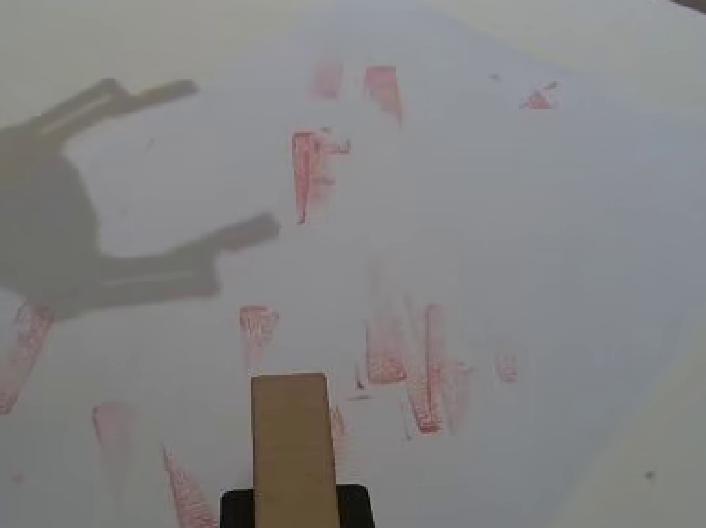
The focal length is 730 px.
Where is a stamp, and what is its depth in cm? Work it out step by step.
Pixel: (294, 468)
Endpoints: (254, 490), (337, 485)
Size in the image = sqrt((337 - 254)^2 + (490 - 485)^2) = 83 px
Physical size: about 1.8 cm
Depth = focal length * physical size / size in the image = 730 * 1.8 / 83 = 15.8 cm
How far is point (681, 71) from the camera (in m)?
0.296
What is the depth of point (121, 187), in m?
0.267
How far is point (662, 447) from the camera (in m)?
0.211
